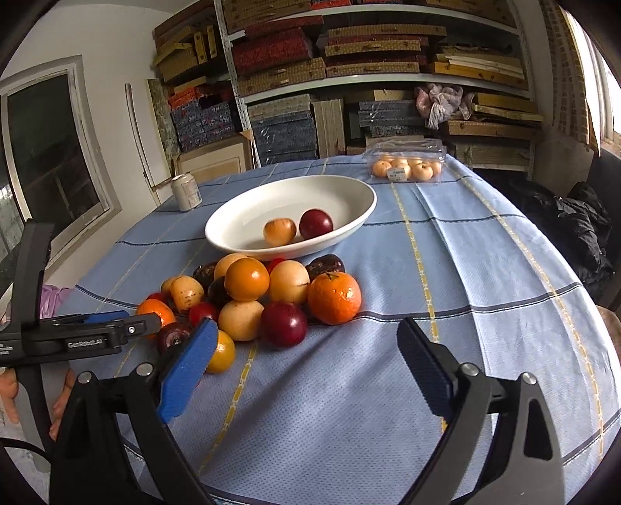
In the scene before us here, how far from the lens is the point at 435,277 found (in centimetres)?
22.1

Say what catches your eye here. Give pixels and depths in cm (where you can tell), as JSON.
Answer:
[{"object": "drink can", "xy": [187, 192], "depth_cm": 51.9}, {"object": "dark red plum", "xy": [316, 224], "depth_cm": 27.3}, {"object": "dark jacket", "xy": [574, 229]}, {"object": "pale orange fruit", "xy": [279, 231], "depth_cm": 27.9}, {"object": "mandarin", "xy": [334, 298], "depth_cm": 18.7}, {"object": "white oval plate", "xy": [221, 237]}]

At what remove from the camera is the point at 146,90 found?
109.0 centimetres

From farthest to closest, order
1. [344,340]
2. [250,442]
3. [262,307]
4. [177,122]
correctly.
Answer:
[177,122], [262,307], [344,340], [250,442]

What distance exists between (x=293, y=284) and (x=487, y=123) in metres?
1.417

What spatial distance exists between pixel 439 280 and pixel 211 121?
170.7 cm

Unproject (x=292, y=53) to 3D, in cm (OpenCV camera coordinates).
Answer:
(-7.3, -107.6, 92.6)

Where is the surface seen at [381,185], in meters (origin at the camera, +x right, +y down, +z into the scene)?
(0.148, -0.138, 0.439)

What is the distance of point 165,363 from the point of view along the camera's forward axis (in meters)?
0.071

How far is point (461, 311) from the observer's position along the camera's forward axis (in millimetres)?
179

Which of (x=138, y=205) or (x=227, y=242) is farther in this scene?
(x=138, y=205)

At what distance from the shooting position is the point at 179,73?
114.2cm

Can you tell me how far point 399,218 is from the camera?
0.325 meters

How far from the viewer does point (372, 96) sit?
1101 mm

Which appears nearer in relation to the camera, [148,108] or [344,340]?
[344,340]

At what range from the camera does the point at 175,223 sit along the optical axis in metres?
0.499

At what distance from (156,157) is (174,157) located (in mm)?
155

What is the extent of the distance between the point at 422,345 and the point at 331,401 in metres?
0.095
